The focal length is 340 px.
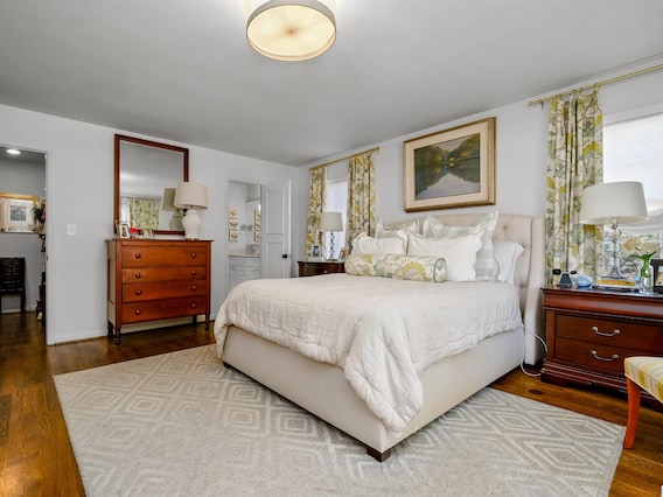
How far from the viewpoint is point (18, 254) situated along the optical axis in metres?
5.01

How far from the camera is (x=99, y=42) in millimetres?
2166

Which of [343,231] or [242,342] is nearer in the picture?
[242,342]

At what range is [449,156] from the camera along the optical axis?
3.65 m

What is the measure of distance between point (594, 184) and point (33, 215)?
7137mm

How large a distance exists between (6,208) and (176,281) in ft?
11.7

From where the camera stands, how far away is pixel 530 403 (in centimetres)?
217

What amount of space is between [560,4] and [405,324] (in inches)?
78.5

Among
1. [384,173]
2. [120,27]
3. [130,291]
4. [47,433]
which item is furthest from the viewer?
[384,173]

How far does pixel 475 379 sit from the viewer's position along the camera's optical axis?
2.15 metres

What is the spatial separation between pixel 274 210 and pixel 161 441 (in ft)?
13.0

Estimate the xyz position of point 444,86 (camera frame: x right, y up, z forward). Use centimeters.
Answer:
(95, 137, 289)

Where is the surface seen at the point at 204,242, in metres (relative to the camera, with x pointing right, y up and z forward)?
(-1.51, 0.08, 3.93)

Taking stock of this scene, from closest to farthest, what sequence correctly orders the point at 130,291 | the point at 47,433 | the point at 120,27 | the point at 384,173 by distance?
1. the point at 47,433
2. the point at 120,27
3. the point at 130,291
4. the point at 384,173

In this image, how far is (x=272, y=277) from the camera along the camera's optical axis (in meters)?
5.32

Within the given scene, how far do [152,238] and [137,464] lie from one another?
2821 millimetres

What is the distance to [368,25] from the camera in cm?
205

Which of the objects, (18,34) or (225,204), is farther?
(225,204)

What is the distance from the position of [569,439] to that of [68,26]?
145 inches

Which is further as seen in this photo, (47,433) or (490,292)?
(490,292)

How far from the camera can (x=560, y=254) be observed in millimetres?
2861

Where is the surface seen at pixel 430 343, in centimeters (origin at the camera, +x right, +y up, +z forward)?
(49, -47, 170)

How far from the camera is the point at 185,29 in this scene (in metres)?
2.05
